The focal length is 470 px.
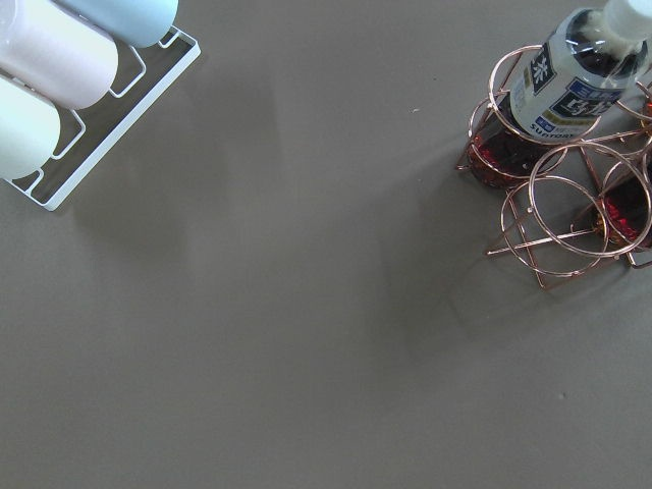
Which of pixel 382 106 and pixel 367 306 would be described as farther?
pixel 382 106

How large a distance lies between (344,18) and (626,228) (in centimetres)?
35.3

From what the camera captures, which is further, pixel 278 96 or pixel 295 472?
pixel 278 96

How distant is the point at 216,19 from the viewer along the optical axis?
52.3cm

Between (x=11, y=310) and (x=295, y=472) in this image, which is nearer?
(x=295, y=472)

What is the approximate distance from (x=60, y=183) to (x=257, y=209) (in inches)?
7.75

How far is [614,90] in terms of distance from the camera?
11.52 inches

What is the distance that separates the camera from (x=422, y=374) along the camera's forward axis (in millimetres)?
407

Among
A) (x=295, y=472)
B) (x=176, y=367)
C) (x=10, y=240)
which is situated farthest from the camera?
(x=10, y=240)

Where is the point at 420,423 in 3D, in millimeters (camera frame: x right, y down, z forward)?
(78, 147, 395)

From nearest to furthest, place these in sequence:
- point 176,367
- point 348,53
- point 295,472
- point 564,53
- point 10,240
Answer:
point 564,53 < point 295,472 < point 176,367 < point 10,240 < point 348,53

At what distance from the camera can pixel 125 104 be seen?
491mm

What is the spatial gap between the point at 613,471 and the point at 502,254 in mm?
197

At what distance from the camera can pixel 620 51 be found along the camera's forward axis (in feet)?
0.909

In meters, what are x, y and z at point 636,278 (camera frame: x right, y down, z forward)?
(0.281, 0.028, 0.429)

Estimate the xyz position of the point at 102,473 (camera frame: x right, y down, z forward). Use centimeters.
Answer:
(-18.4, 18.5, 38.8)

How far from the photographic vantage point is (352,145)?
1.556 ft

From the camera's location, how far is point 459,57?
1.651ft

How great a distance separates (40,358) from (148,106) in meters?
0.264

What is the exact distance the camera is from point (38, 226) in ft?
1.487

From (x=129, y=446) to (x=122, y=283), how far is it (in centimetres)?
14.1

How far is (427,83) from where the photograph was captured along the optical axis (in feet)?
1.622

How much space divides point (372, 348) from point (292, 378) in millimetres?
73
